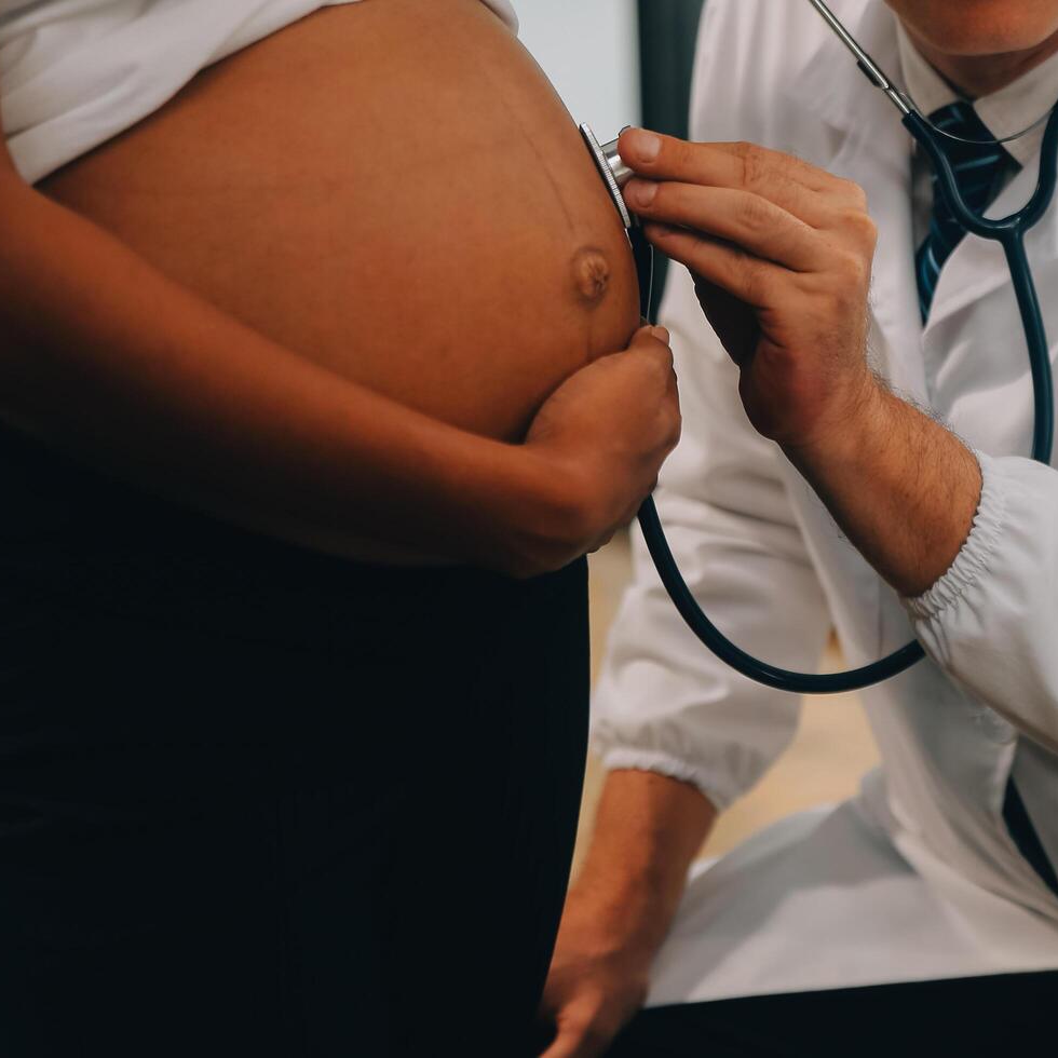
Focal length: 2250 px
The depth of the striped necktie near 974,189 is 1052 millimetres.
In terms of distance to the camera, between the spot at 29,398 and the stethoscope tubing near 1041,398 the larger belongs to the stethoscope tubing near 1041,398.
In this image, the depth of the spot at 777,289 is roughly 841 millimetres.
